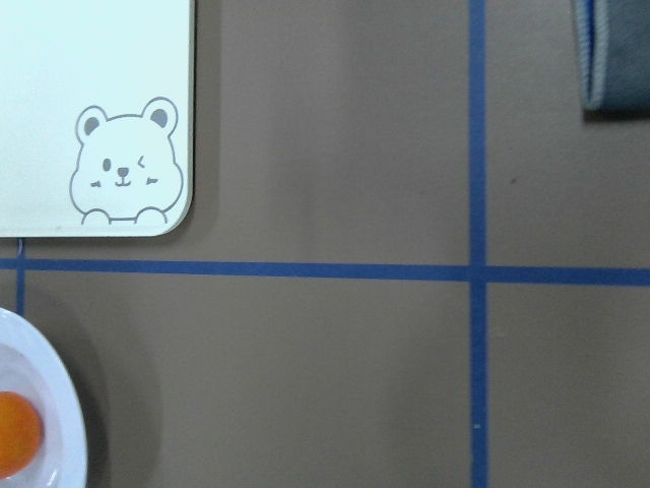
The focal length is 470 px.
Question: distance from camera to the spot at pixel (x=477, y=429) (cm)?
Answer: 28.7

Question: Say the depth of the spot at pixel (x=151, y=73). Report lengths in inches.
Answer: 15.0

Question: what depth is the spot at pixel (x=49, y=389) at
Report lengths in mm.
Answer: 394

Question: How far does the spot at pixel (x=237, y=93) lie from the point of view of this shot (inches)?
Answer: 13.9

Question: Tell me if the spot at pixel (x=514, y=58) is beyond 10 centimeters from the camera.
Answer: yes

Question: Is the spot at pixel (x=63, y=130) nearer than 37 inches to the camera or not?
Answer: yes

